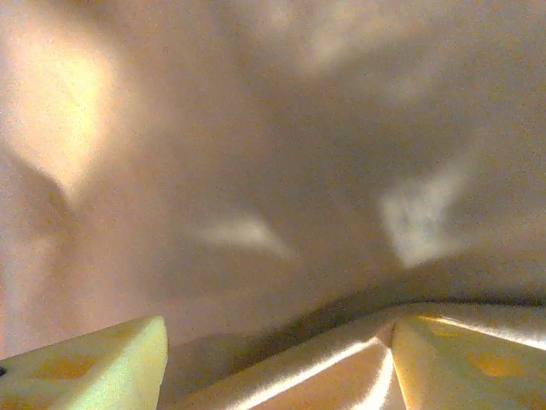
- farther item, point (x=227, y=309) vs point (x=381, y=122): point (x=227, y=309)
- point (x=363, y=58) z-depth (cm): 7.8
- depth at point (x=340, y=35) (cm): 7.8
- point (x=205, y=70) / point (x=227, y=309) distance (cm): 7.0
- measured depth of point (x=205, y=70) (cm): 8.7
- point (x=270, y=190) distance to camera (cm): 9.2
